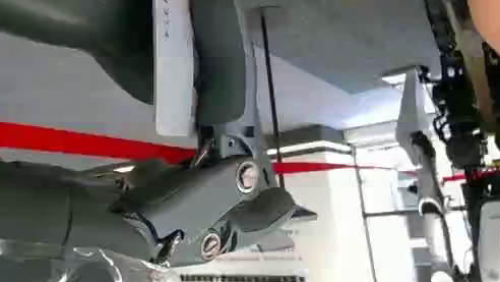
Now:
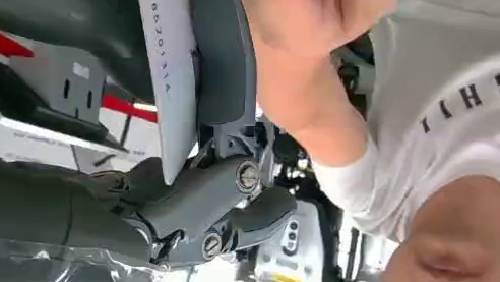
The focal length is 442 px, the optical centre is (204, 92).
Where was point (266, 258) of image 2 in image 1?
[494, 275]
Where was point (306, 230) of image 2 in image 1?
out of view
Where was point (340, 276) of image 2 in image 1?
out of view
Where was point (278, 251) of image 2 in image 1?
out of view
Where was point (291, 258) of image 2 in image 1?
out of view
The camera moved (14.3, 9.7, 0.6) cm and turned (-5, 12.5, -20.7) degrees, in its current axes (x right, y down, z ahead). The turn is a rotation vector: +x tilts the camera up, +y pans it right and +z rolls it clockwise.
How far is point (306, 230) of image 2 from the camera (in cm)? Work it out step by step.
In image 1: out of view, so can't triangulate
Estimated depth ≈ 164.7 cm
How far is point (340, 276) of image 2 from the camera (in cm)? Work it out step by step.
In image 1: out of view, so can't triangulate
Estimated depth ≈ 161.9 cm
